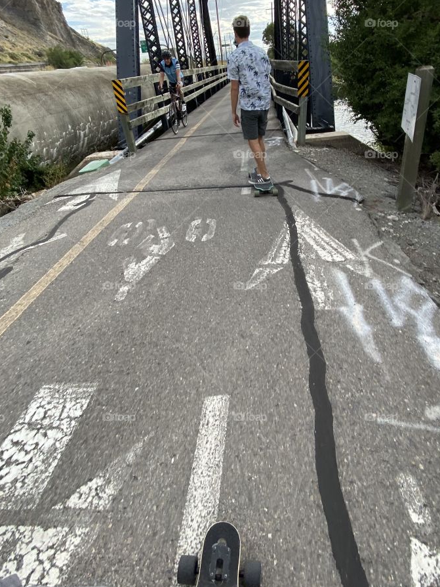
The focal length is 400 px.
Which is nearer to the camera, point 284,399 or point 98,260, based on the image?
point 284,399

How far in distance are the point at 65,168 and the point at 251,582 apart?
9.58 metres

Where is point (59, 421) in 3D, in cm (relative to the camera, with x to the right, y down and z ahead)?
(-92, 72, 246)

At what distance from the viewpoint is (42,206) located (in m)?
5.89

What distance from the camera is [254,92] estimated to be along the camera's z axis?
16.3 feet

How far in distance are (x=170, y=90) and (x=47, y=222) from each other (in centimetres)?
793

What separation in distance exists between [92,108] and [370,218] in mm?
10027

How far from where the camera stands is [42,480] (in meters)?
2.17

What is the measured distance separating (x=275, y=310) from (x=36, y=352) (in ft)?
5.74

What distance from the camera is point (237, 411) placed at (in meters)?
2.35

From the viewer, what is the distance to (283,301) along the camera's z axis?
317cm

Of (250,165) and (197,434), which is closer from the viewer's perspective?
(197,434)

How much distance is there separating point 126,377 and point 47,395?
19.1 inches

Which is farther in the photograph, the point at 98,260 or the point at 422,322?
the point at 98,260

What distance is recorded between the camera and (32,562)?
72.9 inches

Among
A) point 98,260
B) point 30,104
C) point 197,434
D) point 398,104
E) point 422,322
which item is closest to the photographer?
point 197,434

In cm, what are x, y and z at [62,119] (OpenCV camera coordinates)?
(-395, -437, 988)

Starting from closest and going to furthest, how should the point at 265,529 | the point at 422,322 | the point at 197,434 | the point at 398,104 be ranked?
1. the point at 265,529
2. the point at 197,434
3. the point at 422,322
4. the point at 398,104

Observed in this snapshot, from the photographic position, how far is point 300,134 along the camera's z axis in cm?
764

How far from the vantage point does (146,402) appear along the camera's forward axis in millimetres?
2484

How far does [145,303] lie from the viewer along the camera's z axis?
132 inches

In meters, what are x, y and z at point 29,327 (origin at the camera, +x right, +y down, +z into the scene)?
(-1.47, 0.25, 3.26)

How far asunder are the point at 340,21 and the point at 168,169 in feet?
12.8
